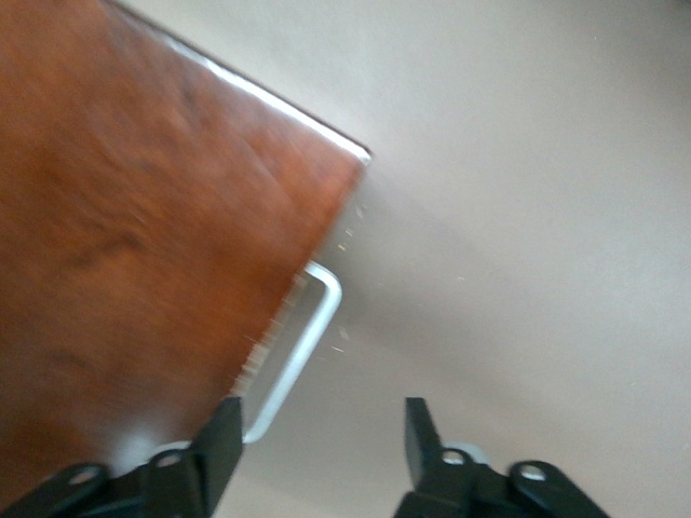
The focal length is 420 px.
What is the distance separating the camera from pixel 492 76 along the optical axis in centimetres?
43.6

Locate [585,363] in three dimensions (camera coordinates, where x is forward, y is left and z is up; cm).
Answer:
(52.3, -29.8, -12.5)

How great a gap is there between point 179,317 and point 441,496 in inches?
8.24

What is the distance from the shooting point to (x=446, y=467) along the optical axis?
0.361 ft

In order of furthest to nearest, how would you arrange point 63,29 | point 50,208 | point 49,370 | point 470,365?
point 470,365 → point 49,370 → point 50,208 → point 63,29

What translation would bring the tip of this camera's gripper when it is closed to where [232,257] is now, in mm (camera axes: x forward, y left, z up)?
(89, 60, 66)

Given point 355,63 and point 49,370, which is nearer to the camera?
point 49,370

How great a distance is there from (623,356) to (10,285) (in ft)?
2.048

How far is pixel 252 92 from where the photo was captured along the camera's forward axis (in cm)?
23.1

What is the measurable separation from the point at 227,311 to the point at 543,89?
39.9cm

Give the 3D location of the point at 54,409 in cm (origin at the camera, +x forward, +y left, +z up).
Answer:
(27.3, 19.4, -9.6)

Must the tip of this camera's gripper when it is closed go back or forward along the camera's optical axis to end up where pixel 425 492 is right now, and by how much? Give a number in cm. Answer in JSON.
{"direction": "back", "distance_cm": 6.4}

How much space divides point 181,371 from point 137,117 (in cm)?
15.7

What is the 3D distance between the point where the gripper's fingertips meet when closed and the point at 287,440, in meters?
0.403

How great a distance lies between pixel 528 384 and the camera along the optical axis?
52.6cm

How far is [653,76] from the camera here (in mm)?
445

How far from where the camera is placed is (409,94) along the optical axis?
436mm

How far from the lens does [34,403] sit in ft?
0.889

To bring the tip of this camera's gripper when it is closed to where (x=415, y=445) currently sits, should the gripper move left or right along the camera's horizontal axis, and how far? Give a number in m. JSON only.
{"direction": "right", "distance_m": 0.033}

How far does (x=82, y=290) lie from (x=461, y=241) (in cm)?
36.9

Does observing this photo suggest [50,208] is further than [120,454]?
No

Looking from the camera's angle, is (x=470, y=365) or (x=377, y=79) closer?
(x=377, y=79)

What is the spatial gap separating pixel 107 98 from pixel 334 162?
0.422 feet

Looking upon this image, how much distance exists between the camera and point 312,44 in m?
0.420

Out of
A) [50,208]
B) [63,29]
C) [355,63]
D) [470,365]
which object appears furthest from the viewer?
[470,365]

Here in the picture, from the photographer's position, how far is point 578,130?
1.492ft

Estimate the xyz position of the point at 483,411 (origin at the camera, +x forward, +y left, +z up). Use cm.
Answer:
(53.2, -17.1, -18.9)
